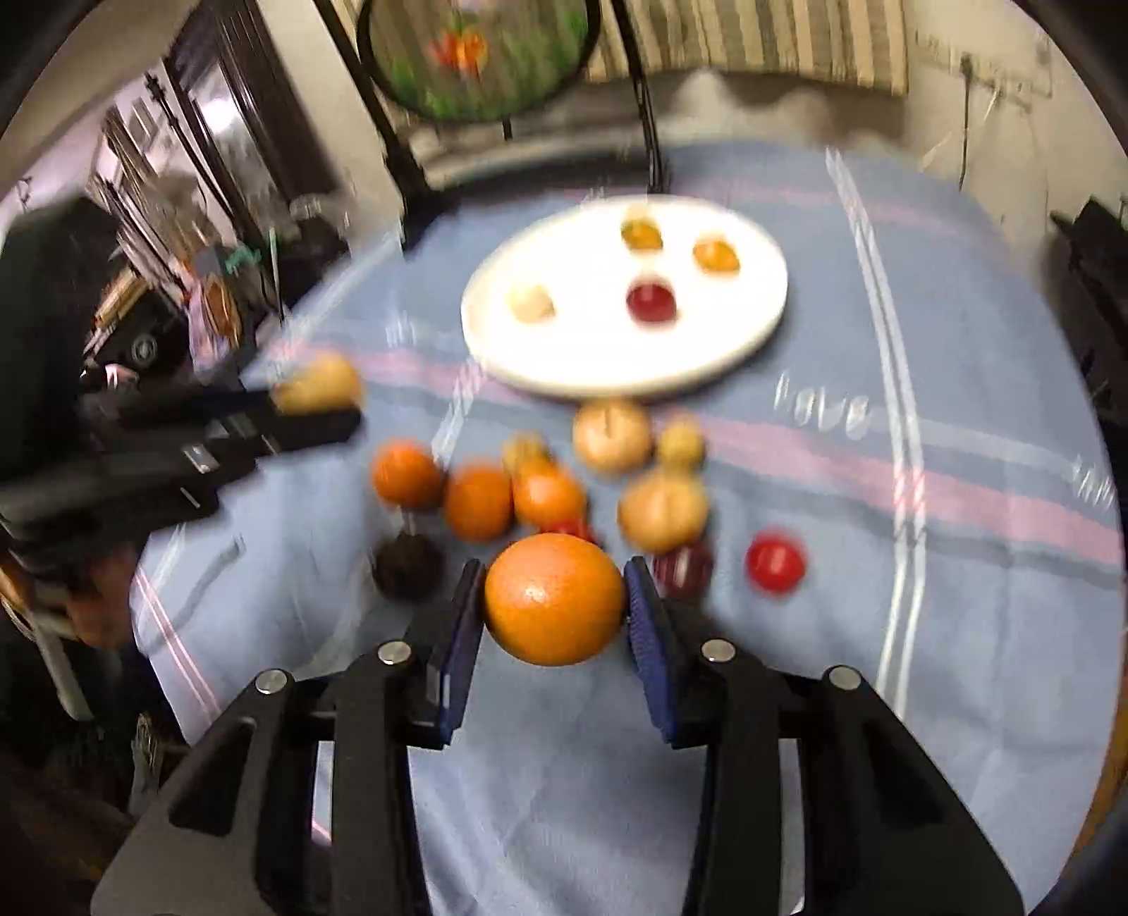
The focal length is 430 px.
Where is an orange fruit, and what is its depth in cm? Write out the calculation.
Position in the image: (554, 590)
Opposite edges: (485, 599), (624, 599)
Apparent size = 624 − 485 = 139 px
Actual size ≈ 3.6 cm
Depth = focal length × actual size / apparent size = 430 × 3.6 / 139 = 11.1 cm
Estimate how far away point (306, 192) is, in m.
1.170
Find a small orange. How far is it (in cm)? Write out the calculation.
Position in the image: (550, 497)
Opposite edges: (514, 500), (584, 489)
Apparent size = √((584 − 514)² + (500 − 489)²) = 71 px
Actual size ≈ 3.8 cm
Depth = focal length × actual size / apparent size = 430 × 3.8 / 71 = 23.0 cm
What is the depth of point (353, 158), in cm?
119.0
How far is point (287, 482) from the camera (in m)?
0.331
